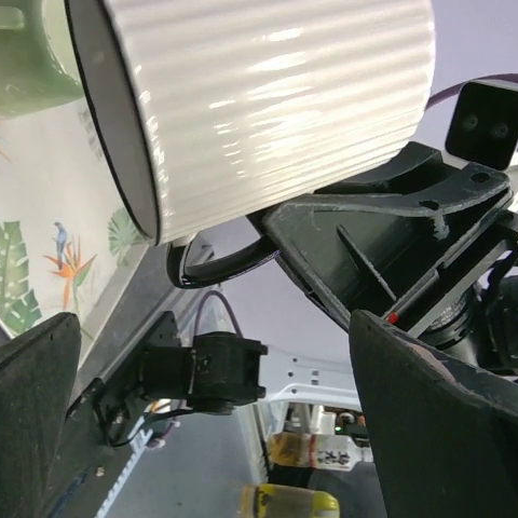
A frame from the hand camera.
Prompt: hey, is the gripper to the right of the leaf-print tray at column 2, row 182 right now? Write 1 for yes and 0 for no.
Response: 1

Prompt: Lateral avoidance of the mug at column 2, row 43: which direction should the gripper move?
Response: right

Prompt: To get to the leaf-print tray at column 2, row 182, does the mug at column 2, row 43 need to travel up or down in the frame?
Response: down

